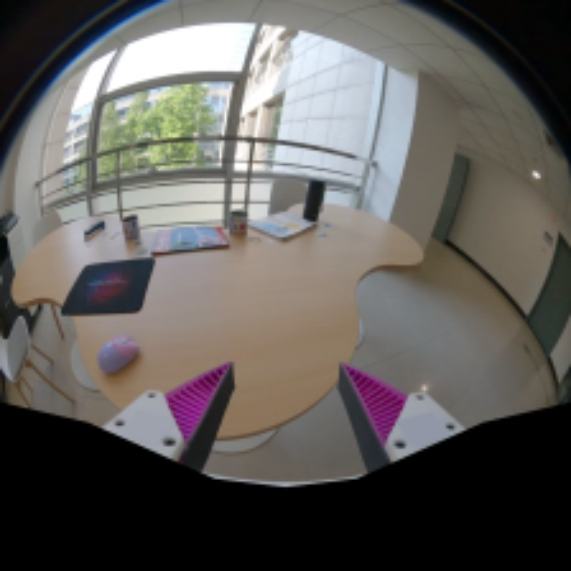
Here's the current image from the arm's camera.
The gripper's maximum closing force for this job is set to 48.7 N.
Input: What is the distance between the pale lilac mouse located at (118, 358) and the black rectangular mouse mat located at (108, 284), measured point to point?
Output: They're about 299mm apart.
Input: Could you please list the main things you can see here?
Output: Table, mouse, mouse mat, cups, magazines, dark cylinder, chairs, railing, window and gripper fingers.
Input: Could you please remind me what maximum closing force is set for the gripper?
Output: The gripper's maximum closing force is set to 48.7 N.
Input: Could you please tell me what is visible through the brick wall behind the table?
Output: It's actually a window, showing trees and buildings.
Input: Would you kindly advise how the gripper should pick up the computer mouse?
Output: Grip it gently by its two sides and lift it straight up, avoiding pressure on its buttons.
